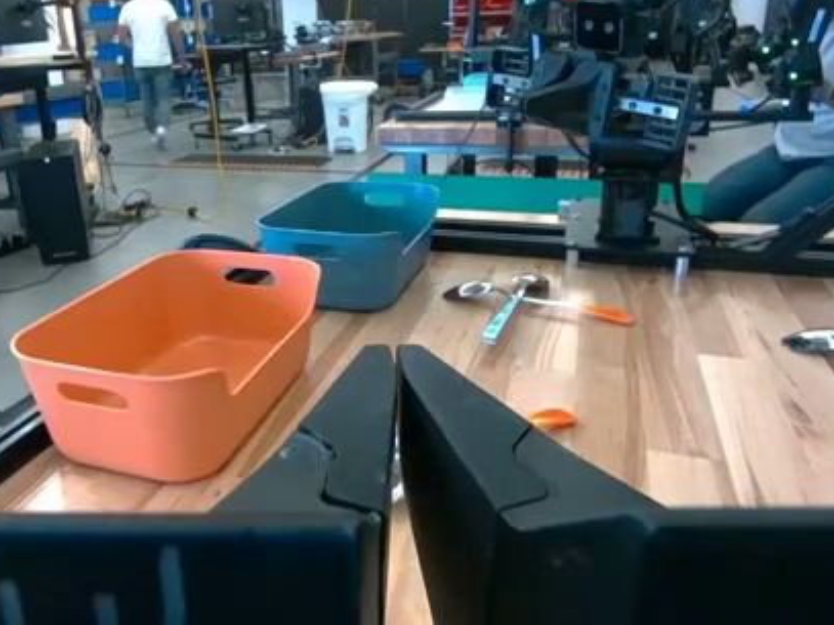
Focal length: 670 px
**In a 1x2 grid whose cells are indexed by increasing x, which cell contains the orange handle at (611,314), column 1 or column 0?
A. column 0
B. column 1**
B

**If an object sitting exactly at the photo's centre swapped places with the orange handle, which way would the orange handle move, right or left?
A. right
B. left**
B

